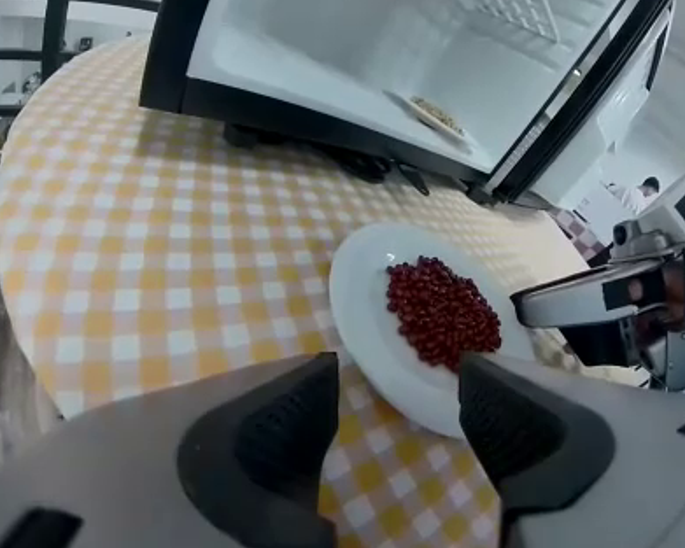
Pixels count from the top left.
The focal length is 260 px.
1. The surface at (260, 235) vs the surface at (522, 431), which is nearer the lens? Reply in plain English.
Between the surface at (260, 235) and the surface at (522, 431), the one that comes first in depth is the surface at (522, 431).
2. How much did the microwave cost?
Can't tell from the photo.
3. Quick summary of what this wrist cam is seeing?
A gripper hovers over a checkered tablecloth with a white plate of dark red beans, next to an open microwave with another dish inside and a second robot gripper at the right.
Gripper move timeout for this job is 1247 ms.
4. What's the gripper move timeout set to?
It's set to 1247 ms.
5. Of the surface at (545, 7) and the surface at (440, 98), which is a longer way from the camera? Reply in plain English.
Of the surface at (545, 7) and the surface at (440, 98), the one sitting further away is the surface at (440, 98).
6. Taking depth into account, what's the distance between the red-bean plate @ (423, 316) and the surface at (260, 235)? I need it in millimeters. Reply in plain English.
From the red-bean plate @ (423, 316) to the surface at (260, 235) it is 104 mm.
7. How far is the red-bean plate @ (423, 316) from where the picture was taken? I need it in millimeters. Reply in plain English.
From where the picture was taken, the red-bean plate @ (423, 316) is about 147 mm away.
